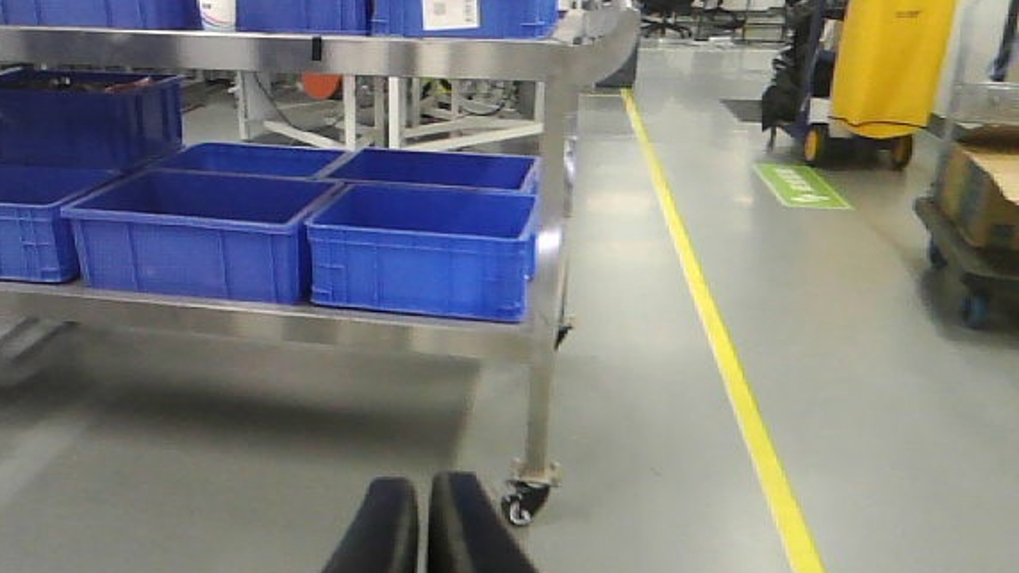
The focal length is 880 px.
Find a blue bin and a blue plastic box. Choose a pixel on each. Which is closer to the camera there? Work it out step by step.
Blue bin: at (165, 232), depth ≈ 163.2 cm
Blue plastic box: at (6, 116), depth ≈ 196.3 cm
Compare the depths: 163.2 < 196.3
Answer: blue bin
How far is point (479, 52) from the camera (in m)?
1.361
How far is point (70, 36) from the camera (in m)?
1.457
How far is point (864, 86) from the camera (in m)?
4.031
